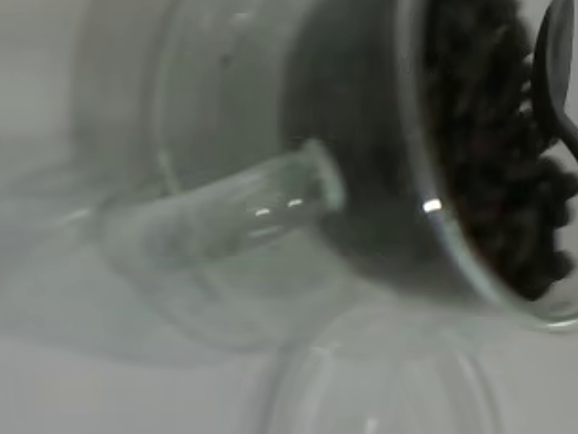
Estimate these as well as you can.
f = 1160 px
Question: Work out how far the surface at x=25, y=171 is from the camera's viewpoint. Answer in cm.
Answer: 23.5 cm from the camera.

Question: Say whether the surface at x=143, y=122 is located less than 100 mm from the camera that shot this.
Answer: no

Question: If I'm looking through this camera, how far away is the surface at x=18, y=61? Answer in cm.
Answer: Estimated at 23.6 cm.

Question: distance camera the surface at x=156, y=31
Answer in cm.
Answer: 26.4 cm from the camera.

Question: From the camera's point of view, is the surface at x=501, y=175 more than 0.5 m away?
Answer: no

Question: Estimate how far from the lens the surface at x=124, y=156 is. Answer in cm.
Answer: I'd say 25.3 cm.

